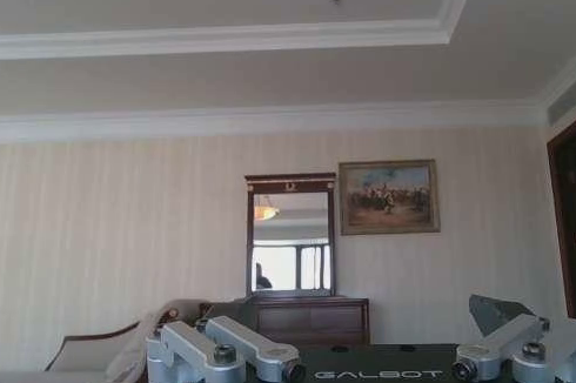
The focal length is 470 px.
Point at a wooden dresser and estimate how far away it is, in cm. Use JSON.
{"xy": [309, 321], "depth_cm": 319.1}
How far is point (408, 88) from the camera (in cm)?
371.9
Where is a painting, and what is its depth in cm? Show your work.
Pixel: (388, 197)
Opposite edges: (341, 198), (436, 195)
Size in pixels = √((436 − 341)² + (198 − 195)²) = 95 px
True size ≈ 78.9 cm
Depth = focal length × true size / size in pixels = 470 × 78.9 / 95 = 390.3 cm
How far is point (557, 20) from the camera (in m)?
2.857
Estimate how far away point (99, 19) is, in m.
2.883
